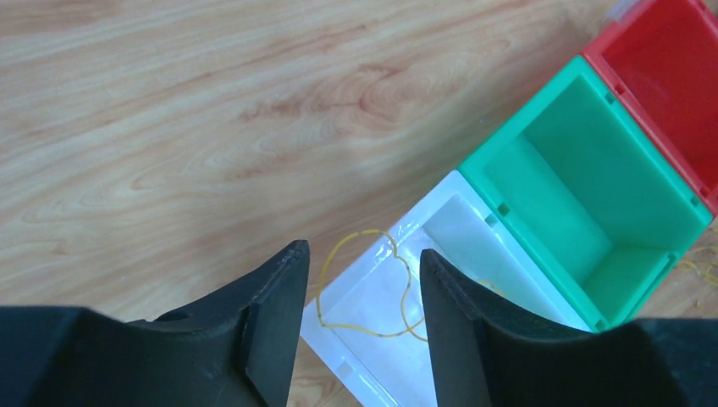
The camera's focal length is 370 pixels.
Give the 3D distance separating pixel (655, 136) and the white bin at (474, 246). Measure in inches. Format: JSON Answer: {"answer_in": 5.6}
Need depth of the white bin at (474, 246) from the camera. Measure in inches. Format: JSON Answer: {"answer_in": 8.8}
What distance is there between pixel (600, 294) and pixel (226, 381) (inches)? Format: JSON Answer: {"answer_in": 11.9}
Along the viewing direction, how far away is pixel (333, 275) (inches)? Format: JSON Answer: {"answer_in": 10.2}
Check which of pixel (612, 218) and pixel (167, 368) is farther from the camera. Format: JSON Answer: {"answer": "pixel (612, 218)"}
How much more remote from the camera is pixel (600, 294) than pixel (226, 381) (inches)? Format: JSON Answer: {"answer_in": 8.6}
